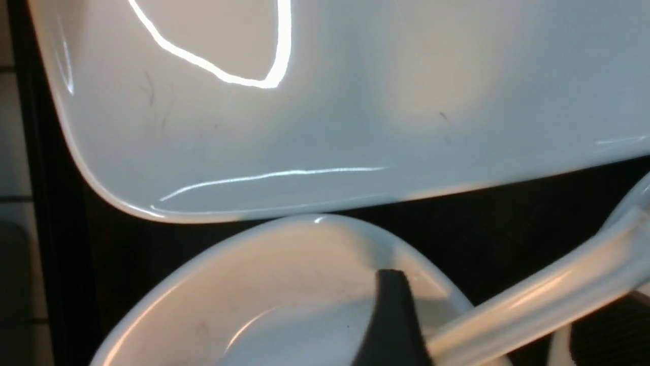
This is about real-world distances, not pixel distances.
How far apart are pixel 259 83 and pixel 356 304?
74mm

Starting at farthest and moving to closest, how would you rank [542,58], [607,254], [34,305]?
[34,305] > [542,58] > [607,254]

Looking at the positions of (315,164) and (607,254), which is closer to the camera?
(607,254)

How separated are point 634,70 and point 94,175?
0.159 m

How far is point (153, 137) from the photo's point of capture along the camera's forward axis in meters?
0.145

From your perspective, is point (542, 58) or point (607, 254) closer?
point (607, 254)

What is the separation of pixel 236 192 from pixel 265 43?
4.7 centimetres

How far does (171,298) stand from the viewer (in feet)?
0.412

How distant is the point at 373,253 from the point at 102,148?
0.290ft

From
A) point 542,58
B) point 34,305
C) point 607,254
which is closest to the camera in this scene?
point 607,254

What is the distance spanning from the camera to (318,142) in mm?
142

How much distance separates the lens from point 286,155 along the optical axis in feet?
0.471

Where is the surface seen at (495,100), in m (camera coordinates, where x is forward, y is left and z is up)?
(0.135, -0.050, 0.026)

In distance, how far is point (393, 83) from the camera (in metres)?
0.139

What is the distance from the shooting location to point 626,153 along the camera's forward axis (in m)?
0.130

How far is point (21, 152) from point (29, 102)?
1.9cm

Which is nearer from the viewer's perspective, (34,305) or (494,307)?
(494,307)

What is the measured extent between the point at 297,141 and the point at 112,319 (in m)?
0.094

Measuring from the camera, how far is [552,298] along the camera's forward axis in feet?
0.363

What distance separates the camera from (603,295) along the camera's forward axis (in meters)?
0.107

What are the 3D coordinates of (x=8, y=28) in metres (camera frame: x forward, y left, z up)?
(0.156, 0.109, 0.055)

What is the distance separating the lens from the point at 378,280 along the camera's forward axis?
0.349 ft

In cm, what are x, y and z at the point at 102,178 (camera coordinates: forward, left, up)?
(13.9, 6.8, 0.3)
